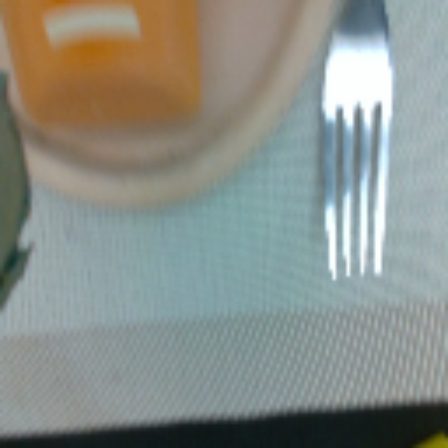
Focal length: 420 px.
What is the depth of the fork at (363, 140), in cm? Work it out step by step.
Real size ≈ 2.3 cm
Endpoints: (323, 140), (386, 140)
Size in the image = 386 - 323 = 63 px
Distance = focal length · real size / size in the image = 420 · 2.3 / 63 = 15.3 cm
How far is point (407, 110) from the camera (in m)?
0.153
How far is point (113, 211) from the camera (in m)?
0.168
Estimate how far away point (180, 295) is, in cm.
18.1
